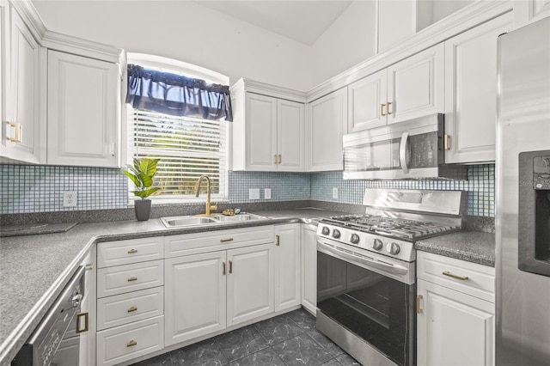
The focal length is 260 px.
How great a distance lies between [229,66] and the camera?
290 cm

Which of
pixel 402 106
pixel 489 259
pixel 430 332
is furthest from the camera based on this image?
pixel 402 106

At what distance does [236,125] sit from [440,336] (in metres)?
2.41

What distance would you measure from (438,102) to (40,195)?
300 cm

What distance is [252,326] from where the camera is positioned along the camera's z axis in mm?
2322

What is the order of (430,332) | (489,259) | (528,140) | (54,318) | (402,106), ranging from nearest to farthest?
(54,318), (528,140), (489,259), (430,332), (402,106)

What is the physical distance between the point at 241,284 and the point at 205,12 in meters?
2.75

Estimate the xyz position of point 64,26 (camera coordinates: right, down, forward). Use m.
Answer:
(-1.71, -1.27, 2.12)

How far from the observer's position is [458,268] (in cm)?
136

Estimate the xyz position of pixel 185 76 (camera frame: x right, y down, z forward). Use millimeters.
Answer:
(-903, -1067, 2617)

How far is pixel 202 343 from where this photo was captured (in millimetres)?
2086

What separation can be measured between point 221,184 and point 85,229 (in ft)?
4.45

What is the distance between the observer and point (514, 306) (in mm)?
1065

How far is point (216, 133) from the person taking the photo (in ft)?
9.66

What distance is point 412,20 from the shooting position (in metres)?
2.01

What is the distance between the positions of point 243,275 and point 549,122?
2064mm

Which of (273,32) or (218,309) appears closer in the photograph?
(218,309)

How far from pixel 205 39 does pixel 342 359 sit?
3.17 meters

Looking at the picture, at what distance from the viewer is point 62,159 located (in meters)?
1.84

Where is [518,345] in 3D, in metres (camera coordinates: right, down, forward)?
(0.99, 0.66, 1.06)

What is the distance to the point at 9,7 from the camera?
132 cm

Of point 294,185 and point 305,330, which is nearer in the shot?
point 305,330

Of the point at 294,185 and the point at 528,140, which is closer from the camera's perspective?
the point at 528,140
